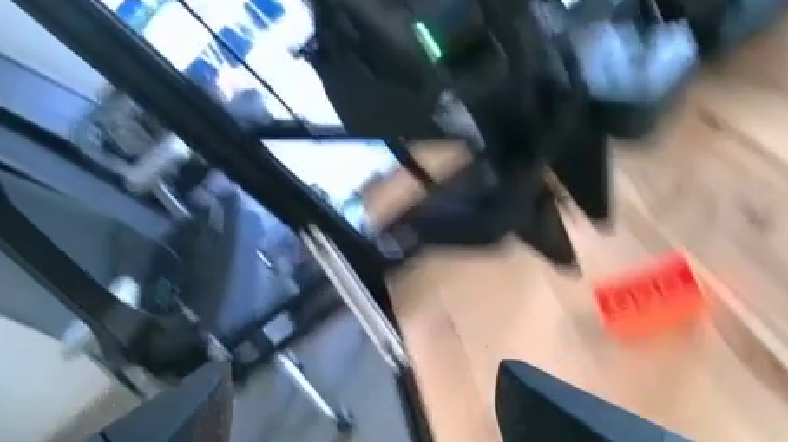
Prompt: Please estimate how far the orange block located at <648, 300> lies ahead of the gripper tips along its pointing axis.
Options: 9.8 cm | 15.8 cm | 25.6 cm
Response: 25.6 cm

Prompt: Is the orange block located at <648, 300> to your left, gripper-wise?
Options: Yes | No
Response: No

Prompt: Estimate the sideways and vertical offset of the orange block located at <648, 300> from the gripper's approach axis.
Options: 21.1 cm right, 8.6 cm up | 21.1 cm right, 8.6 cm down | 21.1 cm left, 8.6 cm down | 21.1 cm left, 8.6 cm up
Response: 21.1 cm right, 8.6 cm down

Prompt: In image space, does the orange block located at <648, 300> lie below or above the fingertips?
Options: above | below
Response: above

